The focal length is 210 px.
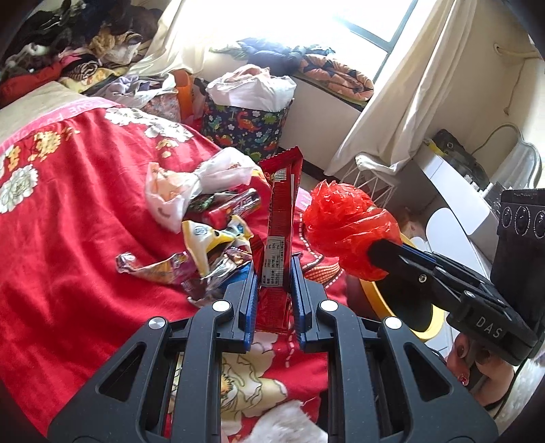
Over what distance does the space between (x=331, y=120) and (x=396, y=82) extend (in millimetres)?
550

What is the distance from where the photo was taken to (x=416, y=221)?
1.128 m

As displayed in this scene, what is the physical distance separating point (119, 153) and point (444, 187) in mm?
1173

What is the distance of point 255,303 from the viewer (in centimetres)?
9.2

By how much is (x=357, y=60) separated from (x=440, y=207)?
4.653 ft

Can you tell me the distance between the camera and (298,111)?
53.00 inches

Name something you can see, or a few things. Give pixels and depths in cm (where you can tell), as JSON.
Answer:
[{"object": "red floral blanket", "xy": [68, 239]}, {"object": "foil wrapper", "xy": [153, 269], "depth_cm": 16.5}, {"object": "dinosaur-print bag", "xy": [249, 126], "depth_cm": 107.0}, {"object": "white wire stand", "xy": [371, 177]}, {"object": "white desk", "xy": [470, 204]}, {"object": "long red snack wrapper", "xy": [281, 218], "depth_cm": 10.8}]

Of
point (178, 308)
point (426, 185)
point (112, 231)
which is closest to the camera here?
point (178, 308)

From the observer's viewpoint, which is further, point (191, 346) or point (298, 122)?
point (298, 122)

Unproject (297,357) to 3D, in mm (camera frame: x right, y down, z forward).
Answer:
(26, 146, 181)

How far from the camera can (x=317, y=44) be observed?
118.2 centimetres

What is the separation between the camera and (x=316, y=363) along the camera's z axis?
182 mm

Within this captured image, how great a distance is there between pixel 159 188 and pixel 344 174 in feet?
4.304

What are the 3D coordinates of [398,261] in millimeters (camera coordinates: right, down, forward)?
(76, 27, 108)

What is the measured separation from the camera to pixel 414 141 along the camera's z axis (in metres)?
1.033

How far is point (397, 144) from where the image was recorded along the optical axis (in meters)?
1.057

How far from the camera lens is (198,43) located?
1.096 m

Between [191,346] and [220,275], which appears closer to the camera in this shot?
[191,346]
